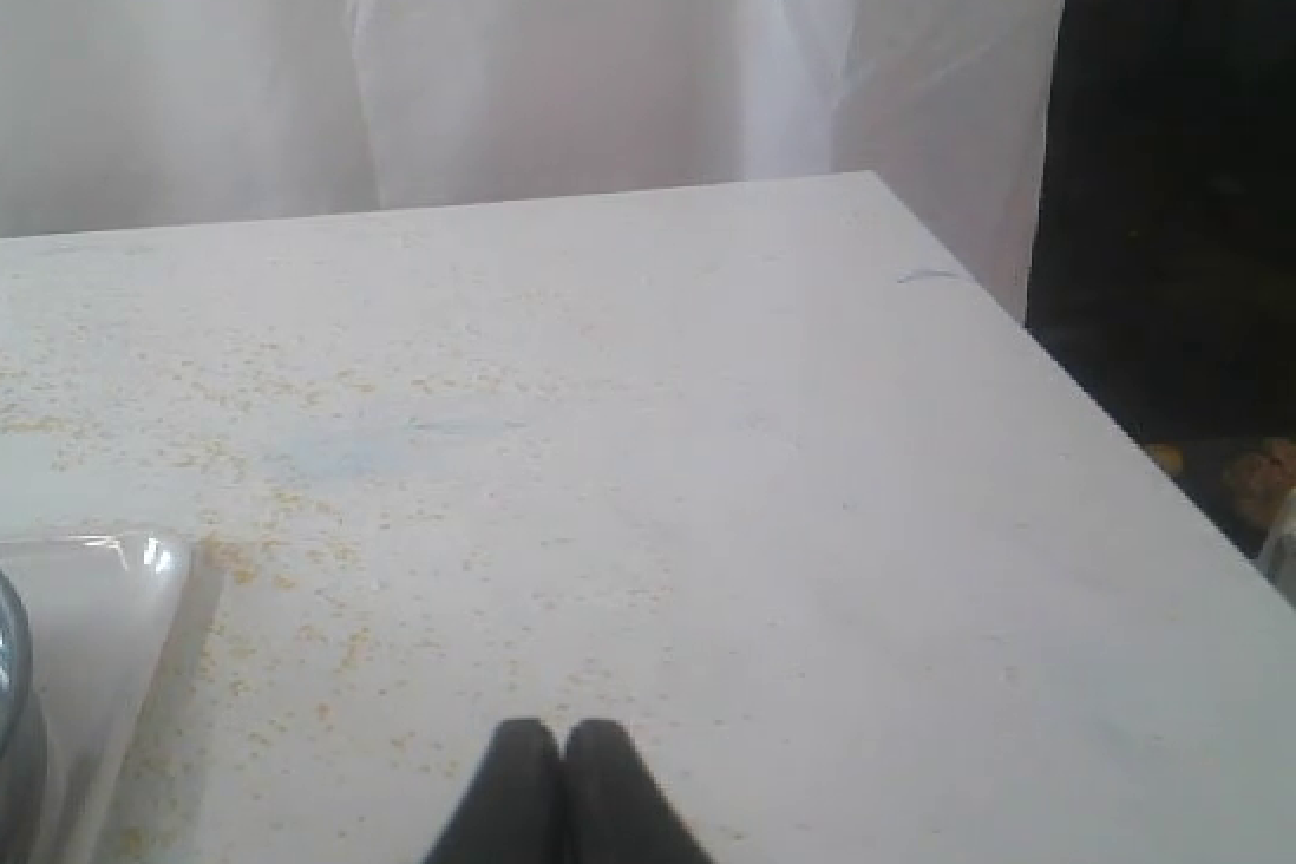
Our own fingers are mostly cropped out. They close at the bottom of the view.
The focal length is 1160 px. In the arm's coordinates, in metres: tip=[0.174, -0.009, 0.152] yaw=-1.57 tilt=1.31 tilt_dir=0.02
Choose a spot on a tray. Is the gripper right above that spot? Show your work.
Tray: pixel (116, 607)
Where the gripper would land: below the picture
Offset right in the picture ≈ -0.150 m
Offset up in the picture ≈ 0.231 m
Picture right, in the arm's axes = (cos(yaw), sin(yaw)) = (cos(-1.57), sin(-1.57)) = (0.001, -1.000)
Picture up, in the arm's axes = (-sin(yaw), cos(yaw)) = (1.000, 0.001)
Move = offset right * picture right + offset up * picture up = -0.150 * (0.001, -1.000) + 0.231 * (1.000, 0.001) = (0.231, 0.150) m
Target = tip + move = (0.174, -0.009) + (0.231, 0.150) = (0.405, 0.141) m
Length of the move = sqrt(0.231^2 + 0.150^2) = 0.275 m
Lined up (within 0.02 m)? 0.275 >= 0.02, so no
